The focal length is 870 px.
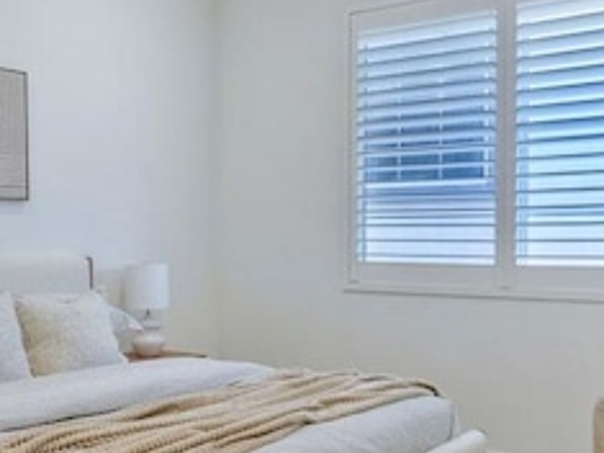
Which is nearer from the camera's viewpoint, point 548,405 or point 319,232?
point 548,405

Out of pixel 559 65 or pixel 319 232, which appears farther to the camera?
pixel 319 232

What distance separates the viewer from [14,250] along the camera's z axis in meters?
3.92

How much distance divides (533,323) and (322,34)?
6.12 feet

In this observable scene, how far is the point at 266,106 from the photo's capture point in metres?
4.88

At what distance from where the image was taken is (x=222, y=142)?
5054mm

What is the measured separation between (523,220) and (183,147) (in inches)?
76.2

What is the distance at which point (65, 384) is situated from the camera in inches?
113

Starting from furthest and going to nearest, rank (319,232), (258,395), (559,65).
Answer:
(319,232)
(559,65)
(258,395)

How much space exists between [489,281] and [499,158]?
0.58m

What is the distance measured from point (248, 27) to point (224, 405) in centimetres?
284

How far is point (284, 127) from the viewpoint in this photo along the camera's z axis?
15.8 ft

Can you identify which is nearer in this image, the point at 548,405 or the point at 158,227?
the point at 548,405

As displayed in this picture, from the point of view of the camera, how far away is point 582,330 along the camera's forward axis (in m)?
3.85

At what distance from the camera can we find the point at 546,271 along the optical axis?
12.9 feet

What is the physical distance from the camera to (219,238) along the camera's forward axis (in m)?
5.06

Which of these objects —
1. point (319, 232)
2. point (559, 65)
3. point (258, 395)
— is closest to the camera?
point (258, 395)

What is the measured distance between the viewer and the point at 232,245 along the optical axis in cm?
501

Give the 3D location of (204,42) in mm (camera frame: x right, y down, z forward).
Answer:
(-564, -1048, 5016)

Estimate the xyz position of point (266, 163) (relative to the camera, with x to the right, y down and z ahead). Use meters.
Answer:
(-0.20, -0.35, 4.87)

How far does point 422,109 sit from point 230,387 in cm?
194

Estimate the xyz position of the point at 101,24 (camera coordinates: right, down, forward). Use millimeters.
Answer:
(-1011, -1009, 4386)

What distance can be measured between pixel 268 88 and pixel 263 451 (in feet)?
9.66
